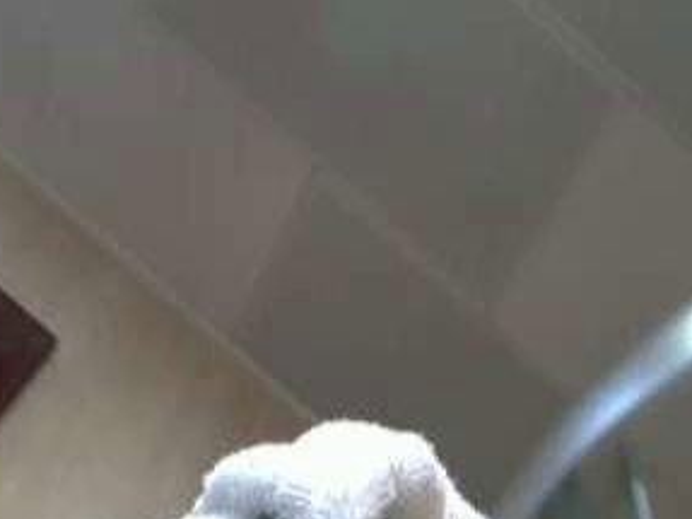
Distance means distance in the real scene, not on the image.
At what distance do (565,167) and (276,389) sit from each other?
52.9cm

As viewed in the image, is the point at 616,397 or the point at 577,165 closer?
the point at 616,397

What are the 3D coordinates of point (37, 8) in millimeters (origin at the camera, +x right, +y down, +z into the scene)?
(-479, -290, 1176)

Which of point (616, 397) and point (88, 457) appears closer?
point (616, 397)

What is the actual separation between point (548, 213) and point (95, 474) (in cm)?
67.8

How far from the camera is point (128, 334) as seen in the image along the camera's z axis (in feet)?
3.89

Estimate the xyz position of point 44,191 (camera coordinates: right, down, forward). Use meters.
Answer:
(-0.506, -0.085, 1.269)

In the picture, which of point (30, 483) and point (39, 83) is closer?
point (30, 483)

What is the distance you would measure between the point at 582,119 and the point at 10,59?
0.86 meters

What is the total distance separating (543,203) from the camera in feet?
3.73

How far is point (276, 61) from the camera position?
1.15 metres

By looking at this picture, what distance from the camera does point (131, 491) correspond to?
1.01m

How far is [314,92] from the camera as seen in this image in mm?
1153

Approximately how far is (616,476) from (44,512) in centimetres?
64.7

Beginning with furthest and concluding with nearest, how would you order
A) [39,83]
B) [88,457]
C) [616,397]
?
[39,83] > [88,457] > [616,397]

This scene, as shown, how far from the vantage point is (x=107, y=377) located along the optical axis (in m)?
1.11

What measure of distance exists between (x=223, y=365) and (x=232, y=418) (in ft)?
0.28

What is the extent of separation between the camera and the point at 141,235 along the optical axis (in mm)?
1264

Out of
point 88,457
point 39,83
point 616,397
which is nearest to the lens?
point 616,397

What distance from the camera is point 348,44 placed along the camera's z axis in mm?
1123

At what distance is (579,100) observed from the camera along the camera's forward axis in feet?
3.55

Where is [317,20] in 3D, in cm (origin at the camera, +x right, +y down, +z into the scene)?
(-4.6, -25.4, 112.1)

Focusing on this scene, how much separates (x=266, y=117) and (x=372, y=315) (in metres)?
0.28
